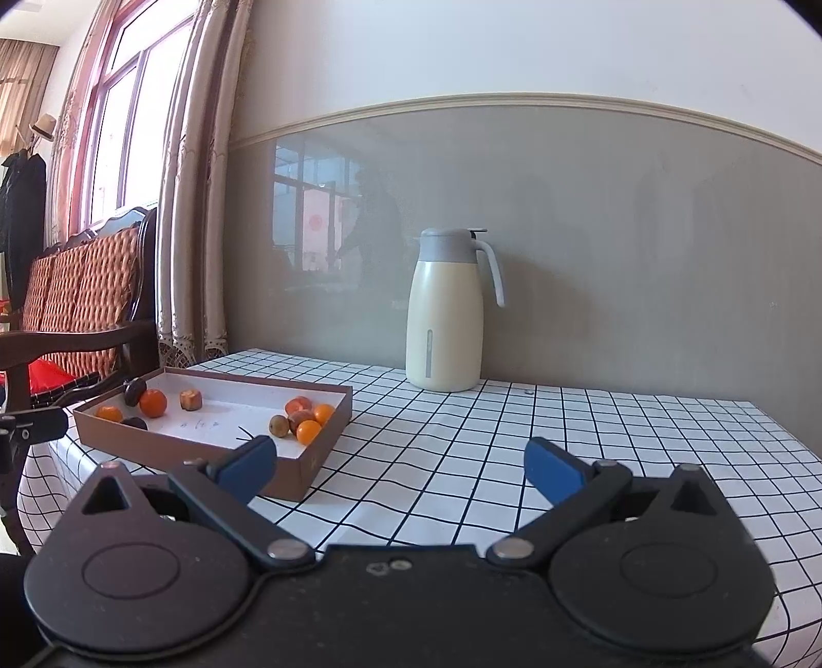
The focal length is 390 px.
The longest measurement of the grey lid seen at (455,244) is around 9.5 centimeters.
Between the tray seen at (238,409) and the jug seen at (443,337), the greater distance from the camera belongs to the jug.
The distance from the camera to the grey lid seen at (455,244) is 61.4 centimeters.
